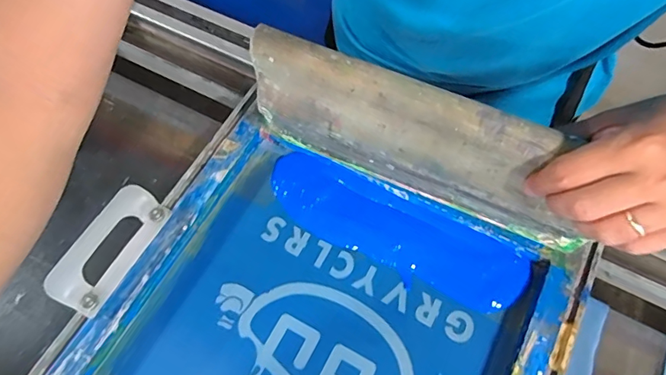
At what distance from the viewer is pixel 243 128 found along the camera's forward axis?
1.675 feet

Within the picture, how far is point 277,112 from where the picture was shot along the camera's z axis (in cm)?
39.8

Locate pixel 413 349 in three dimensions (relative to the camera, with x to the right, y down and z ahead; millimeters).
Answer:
(73, 148, 429)

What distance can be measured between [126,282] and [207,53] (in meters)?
0.292

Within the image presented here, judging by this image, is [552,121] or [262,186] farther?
[552,121]

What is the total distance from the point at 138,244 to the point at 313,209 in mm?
172

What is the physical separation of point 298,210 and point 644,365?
0.352 meters

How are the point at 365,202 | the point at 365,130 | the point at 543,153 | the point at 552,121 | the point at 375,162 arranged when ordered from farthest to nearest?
1. the point at 552,121
2. the point at 365,202
3. the point at 375,162
4. the point at 365,130
5. the point at 543,153

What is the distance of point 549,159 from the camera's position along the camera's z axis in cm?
30.8

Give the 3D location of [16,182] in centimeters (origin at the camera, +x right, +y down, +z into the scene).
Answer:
(-17.5, -0.3, 25.9)

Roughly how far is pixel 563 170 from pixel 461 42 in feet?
0.504

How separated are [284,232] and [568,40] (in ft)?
1.014

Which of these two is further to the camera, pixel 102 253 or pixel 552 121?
pixel 552 121

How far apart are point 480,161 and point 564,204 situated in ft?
0.220

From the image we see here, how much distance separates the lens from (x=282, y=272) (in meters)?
0.465

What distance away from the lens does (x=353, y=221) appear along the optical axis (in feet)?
1.571

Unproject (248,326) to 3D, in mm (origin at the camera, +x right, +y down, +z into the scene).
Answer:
(-79, 130, 440)

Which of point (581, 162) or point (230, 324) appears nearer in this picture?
point (581, 162)

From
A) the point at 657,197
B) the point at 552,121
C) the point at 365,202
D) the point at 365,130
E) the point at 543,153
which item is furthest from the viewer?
the point at 552,121

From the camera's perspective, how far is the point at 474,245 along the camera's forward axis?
0.460 meters

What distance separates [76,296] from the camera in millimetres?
414

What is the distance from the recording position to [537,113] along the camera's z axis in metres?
0.588

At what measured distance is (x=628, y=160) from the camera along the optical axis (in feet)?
0.888
